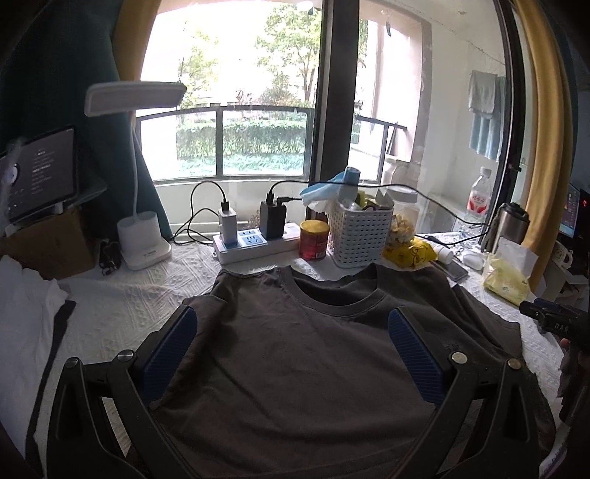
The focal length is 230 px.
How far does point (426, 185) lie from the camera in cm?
192.8

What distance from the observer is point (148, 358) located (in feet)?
0.21

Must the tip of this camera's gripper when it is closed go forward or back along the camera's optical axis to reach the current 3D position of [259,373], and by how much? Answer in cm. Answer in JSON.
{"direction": "forward", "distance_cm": 8.4}

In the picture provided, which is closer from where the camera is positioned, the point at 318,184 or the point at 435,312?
the point at 435,312

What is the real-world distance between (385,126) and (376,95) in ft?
2.15

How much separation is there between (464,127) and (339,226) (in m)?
2.11

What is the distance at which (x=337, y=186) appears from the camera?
38.8 centimetres

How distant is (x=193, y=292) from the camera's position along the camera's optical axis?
32.1 centimetres

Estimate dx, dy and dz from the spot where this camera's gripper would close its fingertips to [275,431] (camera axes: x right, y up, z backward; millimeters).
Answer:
(-17, -139, -26)

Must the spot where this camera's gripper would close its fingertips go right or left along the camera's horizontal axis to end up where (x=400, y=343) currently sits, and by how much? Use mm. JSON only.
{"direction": "right", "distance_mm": 51}

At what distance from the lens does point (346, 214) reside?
1.193 ft

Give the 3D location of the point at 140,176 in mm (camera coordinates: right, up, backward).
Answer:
(-284, 125, -339)

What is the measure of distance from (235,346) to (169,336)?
18.5 centimetres

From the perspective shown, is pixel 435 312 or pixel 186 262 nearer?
pixel 435 312

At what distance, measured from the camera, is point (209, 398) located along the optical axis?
0.588 feet

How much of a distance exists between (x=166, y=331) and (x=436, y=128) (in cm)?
237.9

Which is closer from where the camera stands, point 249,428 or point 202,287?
point 249,428

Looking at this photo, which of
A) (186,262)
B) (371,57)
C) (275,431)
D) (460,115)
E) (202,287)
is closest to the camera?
(275,431)

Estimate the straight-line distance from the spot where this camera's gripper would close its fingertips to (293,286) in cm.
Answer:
21.5

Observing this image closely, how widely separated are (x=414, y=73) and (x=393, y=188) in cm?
206.9

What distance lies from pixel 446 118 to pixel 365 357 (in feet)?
7.57

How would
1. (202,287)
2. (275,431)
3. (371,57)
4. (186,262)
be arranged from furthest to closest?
(371,57), (186,262), (202,287), (275,431)

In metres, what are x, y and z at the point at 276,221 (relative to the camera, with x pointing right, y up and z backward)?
(-0.031, 0.042, -0.417)

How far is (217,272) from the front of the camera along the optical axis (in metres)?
0.37

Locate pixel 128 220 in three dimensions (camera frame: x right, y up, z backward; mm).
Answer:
(-320, 46, -355)

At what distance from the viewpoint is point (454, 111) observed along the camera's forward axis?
57.95 inches

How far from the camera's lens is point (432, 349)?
0.07 m
